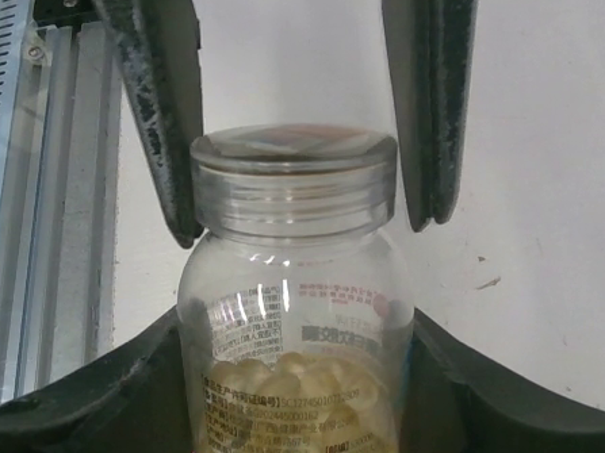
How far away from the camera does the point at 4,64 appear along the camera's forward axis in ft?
1.458

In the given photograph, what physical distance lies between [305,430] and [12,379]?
293mm

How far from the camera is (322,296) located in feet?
0.323

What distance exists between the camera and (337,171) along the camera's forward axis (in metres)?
0.091

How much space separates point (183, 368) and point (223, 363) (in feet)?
0.059

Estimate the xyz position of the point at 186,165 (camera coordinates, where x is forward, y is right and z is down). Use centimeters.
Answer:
(10.3, -2.3, -1.2)

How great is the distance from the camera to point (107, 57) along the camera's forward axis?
0.435 meters

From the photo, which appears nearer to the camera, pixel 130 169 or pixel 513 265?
pixel 513 265

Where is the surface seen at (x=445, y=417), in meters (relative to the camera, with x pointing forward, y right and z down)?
(0.090, 0.025, 0.033)

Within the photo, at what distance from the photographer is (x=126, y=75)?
95 mm

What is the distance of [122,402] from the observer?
0.078 m

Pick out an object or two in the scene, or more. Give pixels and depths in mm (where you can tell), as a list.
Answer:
- cap [294,169]: 90 mm
- pills [287,427]: 98 mm
- clear vial [294,367]

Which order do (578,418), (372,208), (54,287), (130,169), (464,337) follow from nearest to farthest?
(578,418), (372,208), (464,337), (54,287), (130,169)

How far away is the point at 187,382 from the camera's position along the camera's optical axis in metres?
0.114

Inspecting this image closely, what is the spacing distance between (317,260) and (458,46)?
4.6cm

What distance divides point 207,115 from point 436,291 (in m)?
0.207

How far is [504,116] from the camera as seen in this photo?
14.22 inches

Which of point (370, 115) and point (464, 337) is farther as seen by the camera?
point (370, 115)
